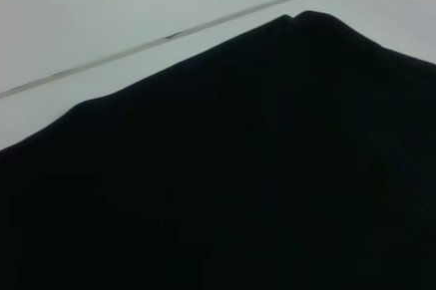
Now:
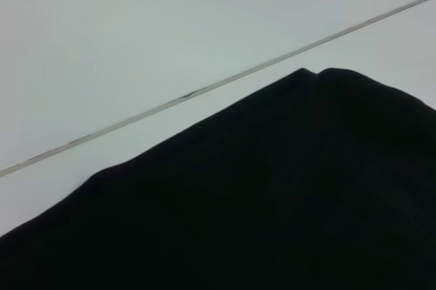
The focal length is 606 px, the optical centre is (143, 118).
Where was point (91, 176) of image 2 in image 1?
[73, 107]
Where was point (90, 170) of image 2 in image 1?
[71, 102]
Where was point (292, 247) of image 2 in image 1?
[272, 177]
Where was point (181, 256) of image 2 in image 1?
[162, 182]
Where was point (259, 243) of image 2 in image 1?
[240, 173]
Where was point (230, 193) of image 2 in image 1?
[212, 127]
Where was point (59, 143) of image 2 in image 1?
[41, 74]
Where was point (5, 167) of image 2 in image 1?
out of view
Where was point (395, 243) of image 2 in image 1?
[372, 177]
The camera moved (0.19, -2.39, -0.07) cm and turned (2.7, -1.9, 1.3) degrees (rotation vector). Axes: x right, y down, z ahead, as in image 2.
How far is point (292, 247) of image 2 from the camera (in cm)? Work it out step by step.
Same point in image 1: (272, 177)
Lens distortion: small
Corrected for the turn = (272, 177) rotated by (-2.7, 1.9, -1.3) degrees = (296, 203)
Disparity in y = 203 - 247 = -44 px
Pixels from centre = 203 - 118 = 85 px
Depth = (focal length * move down - pixels from centre * move ahead) / disparity = (606 * (-2.39) - 85 * (-0.07)) / (-44) = (-1448.34 - (-5.95)) / (-44) = -1442.39 / (-44) = 32.8 cm
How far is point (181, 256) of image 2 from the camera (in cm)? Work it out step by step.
Same point in image 1: (162, 182)
Lens distortion: small
Corrected for the turn = (162, 182) rotated by (-2.7, 1.9, -1.3) degrees = (184, 210)
Disparity in y = 210 - 256 = -46 px
Pixels from centre = 210 - 118 = 92 px
Depth = (focal length * move down - pixels from centre * move ahead) / disparity = (606 * (-2.39) - 92 * (-0.07)) / (-46) = (-1448.34 - (-6.44)) / (-46) = -1441.9 / (-46) = 31.3 cm
